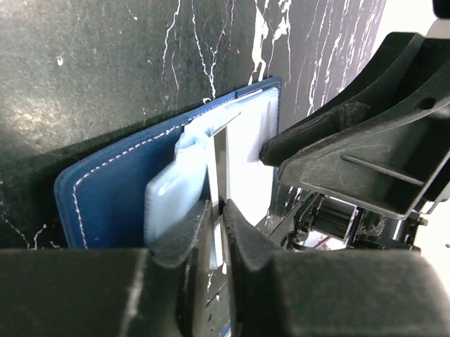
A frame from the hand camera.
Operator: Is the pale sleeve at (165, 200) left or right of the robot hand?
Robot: left
